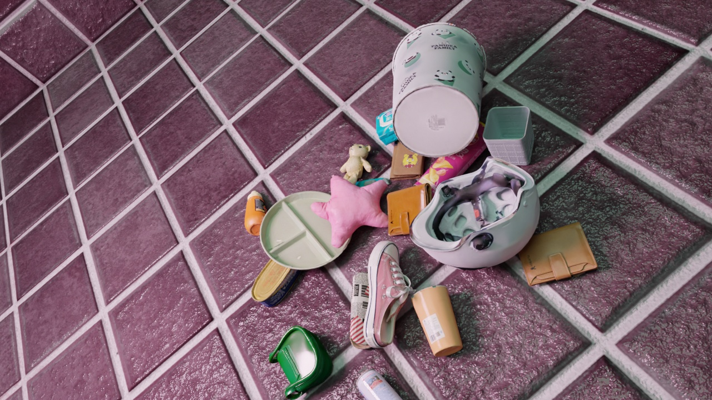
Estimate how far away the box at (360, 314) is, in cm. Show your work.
Endpoints: (358, 272), (360, 348)
Actual span ~ 16.3 cm
Span in the image = sqrt((360 - 358)**2 + (348 - 272)**2) = 76 px
Focal length ~ 510 px
Depth = focal length * actual span / span in the image = 510 * 16.3 / 76 = 109.4 cm
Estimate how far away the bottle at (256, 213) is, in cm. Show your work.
Endpoints: (258, 192), (252, 235)
Actual span ~ 11.9 cm
Span in the image = sqrt((258 - 252)**2 + (235 - 192)**2) = 43 px
Depth = focal length * actual span / span in the image = 510 * 11.9 / 43 = 141.1 cm
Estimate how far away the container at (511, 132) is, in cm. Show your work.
Endpoints: (515, 106), (515, 165)
Actual span ~ 13.1 cm
Span in the image = 165 - 106 = 59 px
Depth = focal length * actual span / span in the image = 510 * 13.1 / 59 = 113.2 cm
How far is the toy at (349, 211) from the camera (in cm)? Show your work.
Endpoints: (313, 211), (383, 211)
Actual span ~ 16.8 cm
Span in the image = 383 - 313 = 70 px
Depth = focal length * actual span / span in the image = 510 * 16.8 / 70 = 122.4 cm
